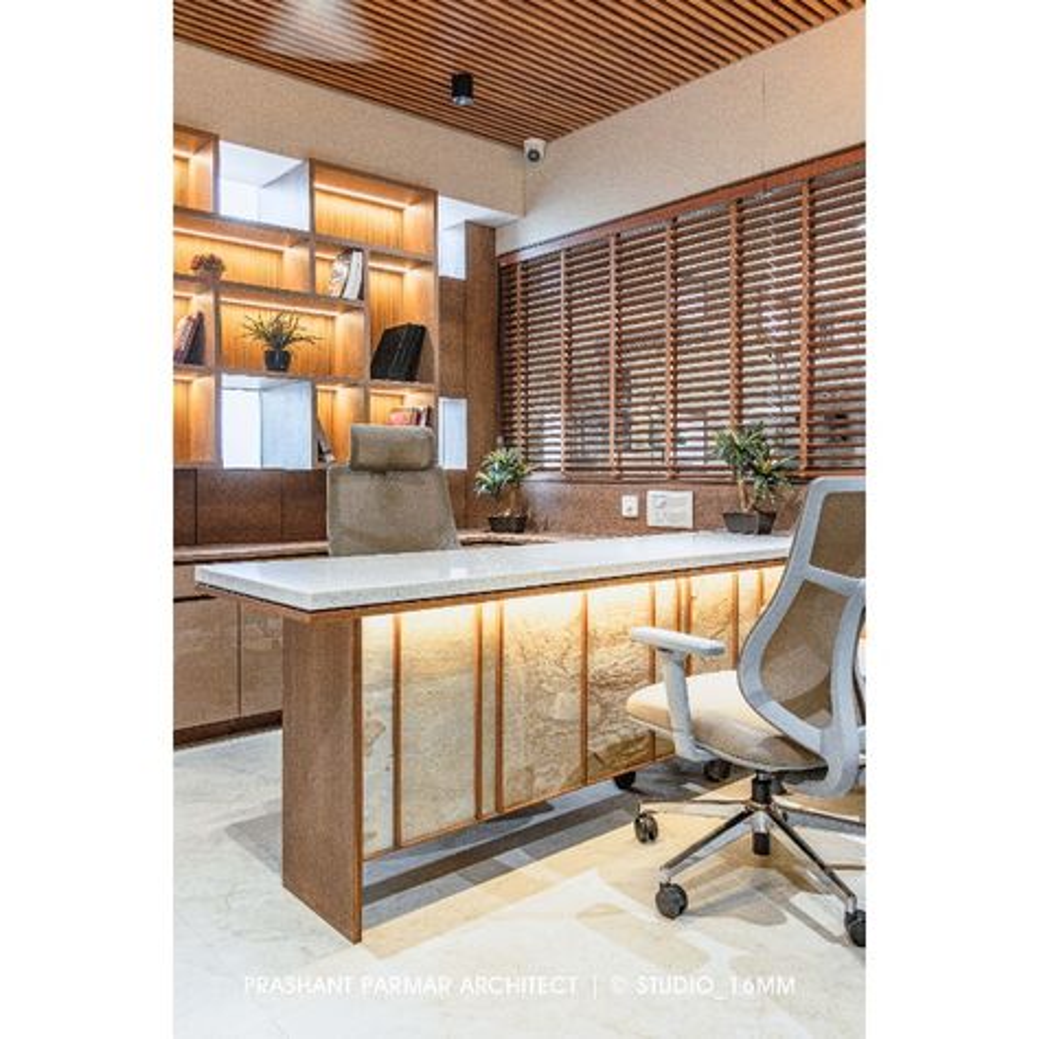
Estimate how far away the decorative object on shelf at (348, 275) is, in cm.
441.4
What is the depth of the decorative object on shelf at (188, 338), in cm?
394.1
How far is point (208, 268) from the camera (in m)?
3.984
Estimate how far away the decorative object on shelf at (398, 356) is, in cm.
468.0
